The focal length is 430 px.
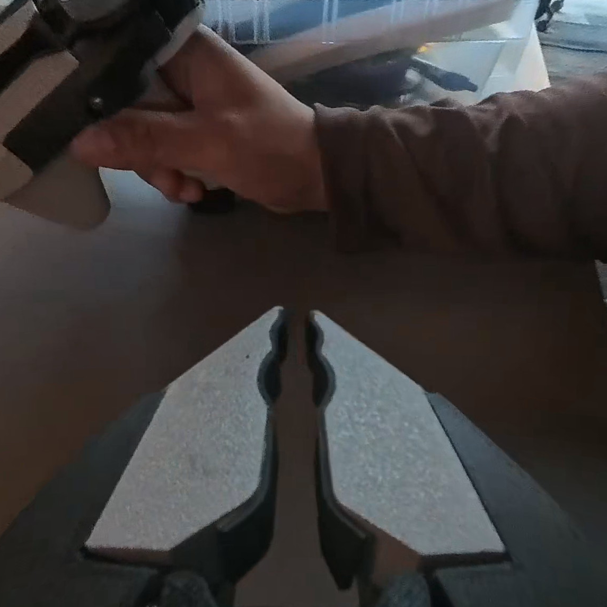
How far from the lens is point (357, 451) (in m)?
0.078

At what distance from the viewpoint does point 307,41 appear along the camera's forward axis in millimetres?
325

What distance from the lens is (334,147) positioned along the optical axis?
0.232 metres

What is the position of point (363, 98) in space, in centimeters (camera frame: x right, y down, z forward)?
(4.8, -16.2, 37.1)

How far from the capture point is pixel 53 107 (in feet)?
0.531

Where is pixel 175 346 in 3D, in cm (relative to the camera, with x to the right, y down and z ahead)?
(-6.4, 2.3, 20.9)

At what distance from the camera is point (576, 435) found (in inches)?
7.36

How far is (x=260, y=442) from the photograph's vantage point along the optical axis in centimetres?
8.0

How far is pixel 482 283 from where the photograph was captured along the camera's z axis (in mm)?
248

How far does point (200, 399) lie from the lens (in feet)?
0.299

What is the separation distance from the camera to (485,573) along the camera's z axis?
0.190 feet

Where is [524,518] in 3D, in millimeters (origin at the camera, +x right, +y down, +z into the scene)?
(36, 35, 66)
